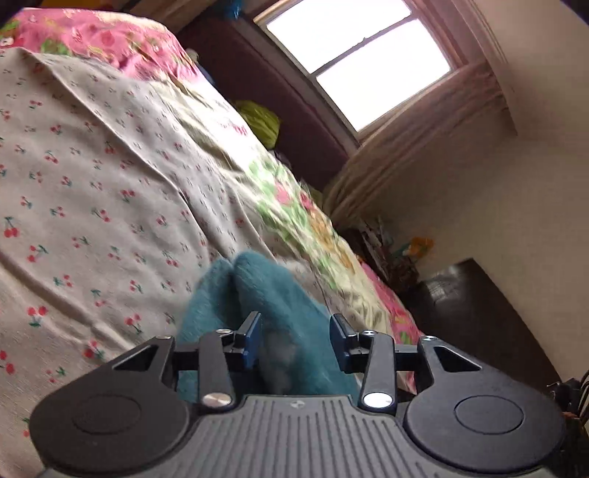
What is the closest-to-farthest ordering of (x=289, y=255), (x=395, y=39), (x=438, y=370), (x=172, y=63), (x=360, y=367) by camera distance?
(x=438, y=370), (x=360, y=367), (x=289, y=255), (x=172, y=63), (x=395, y=39)

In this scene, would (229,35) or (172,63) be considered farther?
(229,35)

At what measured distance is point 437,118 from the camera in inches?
71.96

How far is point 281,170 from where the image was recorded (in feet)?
3.225

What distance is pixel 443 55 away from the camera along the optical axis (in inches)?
68.65

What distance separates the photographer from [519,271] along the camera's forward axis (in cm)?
122.3

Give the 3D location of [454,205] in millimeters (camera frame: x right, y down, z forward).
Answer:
(1267, -406, 1919)

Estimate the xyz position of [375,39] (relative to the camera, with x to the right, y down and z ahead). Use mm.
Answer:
(662, -1829, 1711)

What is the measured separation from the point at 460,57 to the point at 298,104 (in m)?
1.648

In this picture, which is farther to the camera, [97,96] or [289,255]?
[289,255]

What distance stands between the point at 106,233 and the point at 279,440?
0.214 m

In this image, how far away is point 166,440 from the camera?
0.141 feet

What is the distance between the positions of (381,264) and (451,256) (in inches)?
19.90

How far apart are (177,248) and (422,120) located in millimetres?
2215

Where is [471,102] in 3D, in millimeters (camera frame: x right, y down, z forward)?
(1515, -1340, 1743)

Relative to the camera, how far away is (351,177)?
1983 mm

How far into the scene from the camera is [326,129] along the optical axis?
6.360ft

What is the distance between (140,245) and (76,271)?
7.1cm

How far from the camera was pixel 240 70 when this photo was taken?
5.195 feet

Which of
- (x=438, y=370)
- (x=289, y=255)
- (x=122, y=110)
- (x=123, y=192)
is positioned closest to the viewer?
(x=438, y=370)

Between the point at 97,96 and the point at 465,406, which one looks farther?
the point at 97,96

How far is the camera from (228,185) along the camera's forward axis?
0.454 metres

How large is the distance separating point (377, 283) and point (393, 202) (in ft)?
3.836
